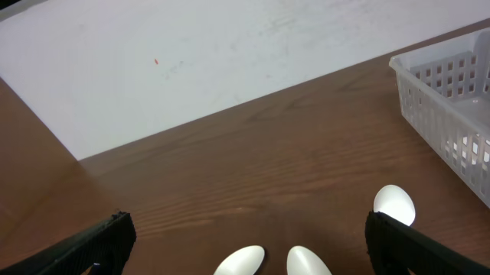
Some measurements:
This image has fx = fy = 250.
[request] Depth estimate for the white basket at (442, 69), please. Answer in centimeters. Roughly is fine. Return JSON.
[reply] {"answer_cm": 33}
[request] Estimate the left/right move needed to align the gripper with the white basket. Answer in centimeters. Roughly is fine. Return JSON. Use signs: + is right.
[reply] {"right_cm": 26}
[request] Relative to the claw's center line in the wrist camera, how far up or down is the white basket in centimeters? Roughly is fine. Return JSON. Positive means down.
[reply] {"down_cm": -1}
